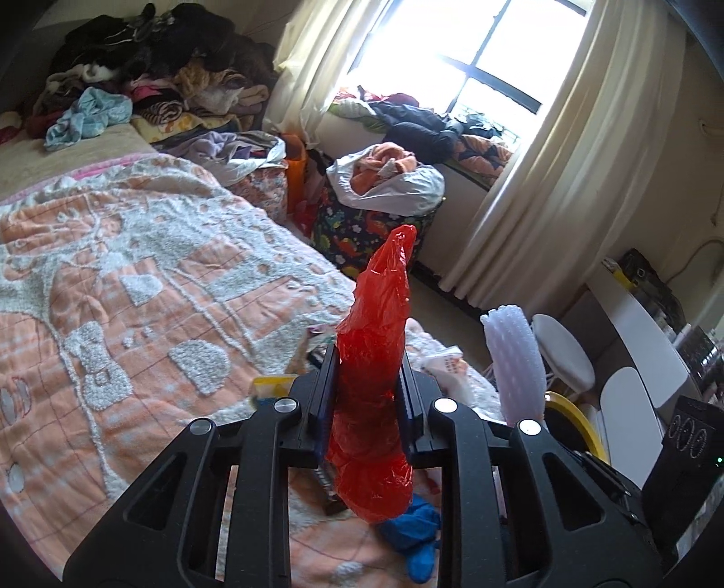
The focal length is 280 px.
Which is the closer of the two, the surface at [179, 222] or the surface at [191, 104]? the surface at [179, 222]
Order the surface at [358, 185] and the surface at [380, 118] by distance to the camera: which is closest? the surface at [358, 185]
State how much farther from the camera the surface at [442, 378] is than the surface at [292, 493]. 12.3 cm
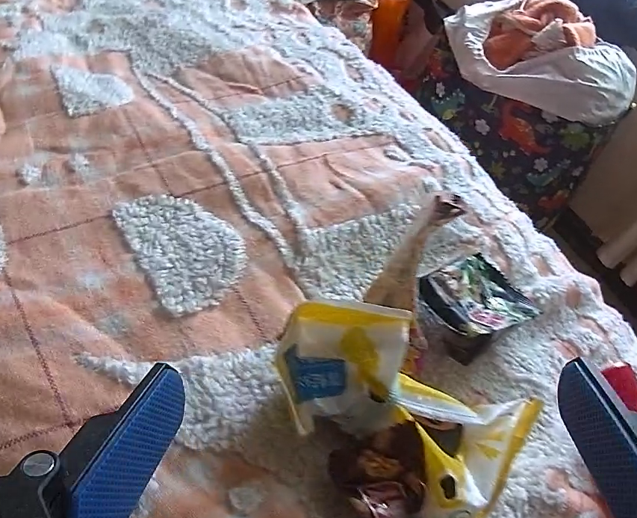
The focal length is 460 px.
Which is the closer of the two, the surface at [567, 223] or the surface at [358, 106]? the surface at [358, 106]
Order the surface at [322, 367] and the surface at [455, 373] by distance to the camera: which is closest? the surface at [322, 367]
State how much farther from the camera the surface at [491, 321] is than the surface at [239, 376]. 4.5 cm
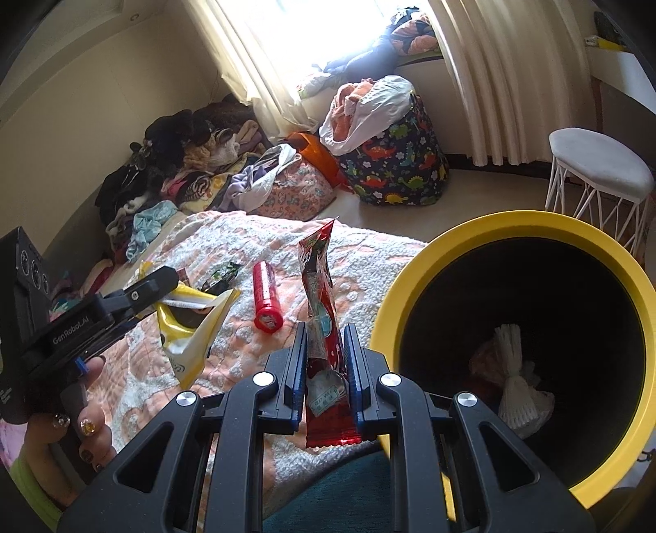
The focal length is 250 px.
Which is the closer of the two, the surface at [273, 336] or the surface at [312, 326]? the surface at [312, 326]
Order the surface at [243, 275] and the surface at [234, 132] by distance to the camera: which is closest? the surface at [243, 275]
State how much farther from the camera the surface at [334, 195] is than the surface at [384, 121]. 70.8 cm
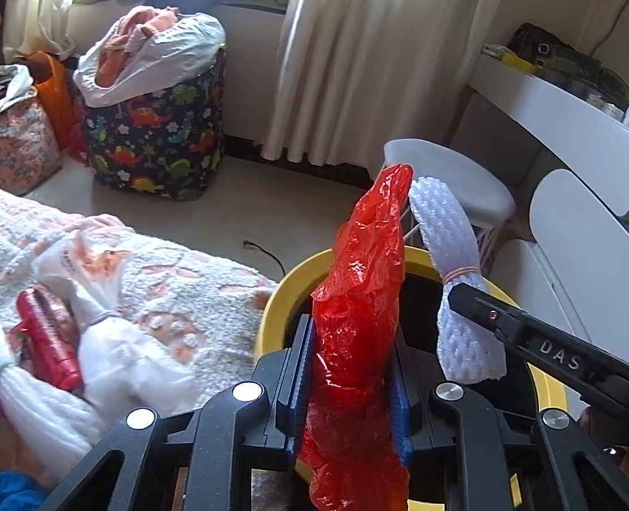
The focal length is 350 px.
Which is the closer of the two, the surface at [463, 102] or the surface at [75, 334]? the surface at [75, 334]
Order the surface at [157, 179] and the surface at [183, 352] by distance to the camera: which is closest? the surface at [183, 352]
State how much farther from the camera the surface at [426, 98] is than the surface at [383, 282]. 101.0 cm
